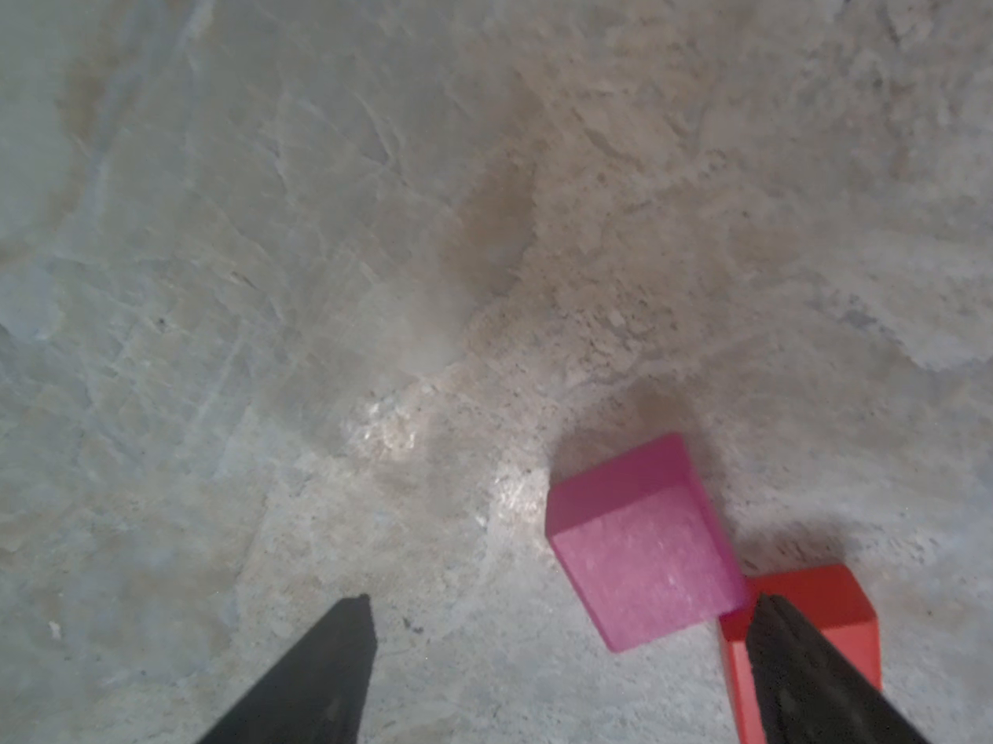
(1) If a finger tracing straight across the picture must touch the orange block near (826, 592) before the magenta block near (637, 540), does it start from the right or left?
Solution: right
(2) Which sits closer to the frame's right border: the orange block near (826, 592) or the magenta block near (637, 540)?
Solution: the orange block
